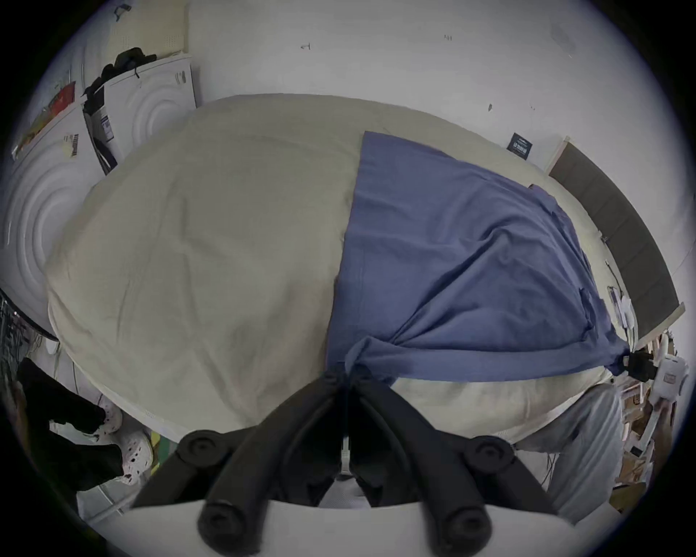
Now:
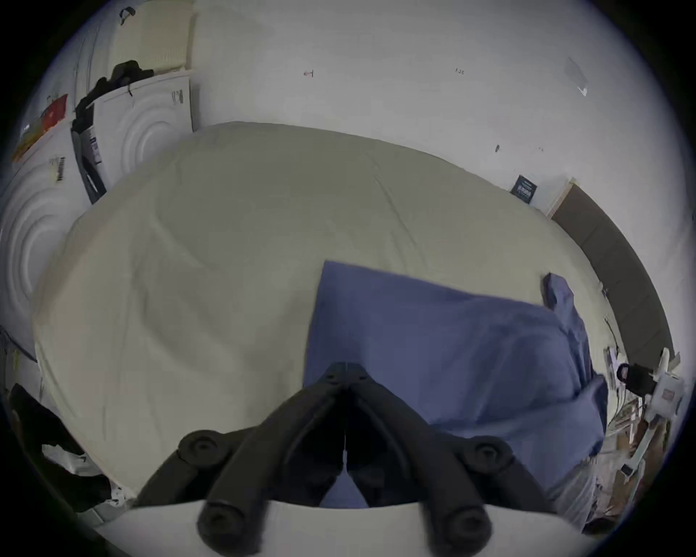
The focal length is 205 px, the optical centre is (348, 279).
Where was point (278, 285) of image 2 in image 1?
[304, 173]
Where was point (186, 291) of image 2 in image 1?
[223, 185]
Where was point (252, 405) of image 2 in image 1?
[284, 243]
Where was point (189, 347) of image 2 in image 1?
[226, 214]
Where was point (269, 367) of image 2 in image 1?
[300, 216]
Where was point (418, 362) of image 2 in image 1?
[425, 221]
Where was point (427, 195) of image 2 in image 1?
[422, 134]
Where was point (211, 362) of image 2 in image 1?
[247, 220]
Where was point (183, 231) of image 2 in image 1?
[214, 156]
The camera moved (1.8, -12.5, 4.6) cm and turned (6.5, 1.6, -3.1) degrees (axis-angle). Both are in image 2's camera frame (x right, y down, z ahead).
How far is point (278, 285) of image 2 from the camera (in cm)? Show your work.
Same point in image 1: (304, 173)
Lens distortion: too large to triangulate
Depth ≈ 21.9 cm
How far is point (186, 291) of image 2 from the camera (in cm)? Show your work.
Same point in image 1: (223, 185)
Lens distortion: too large to triangulate
Depth ≈ 18.9 cm
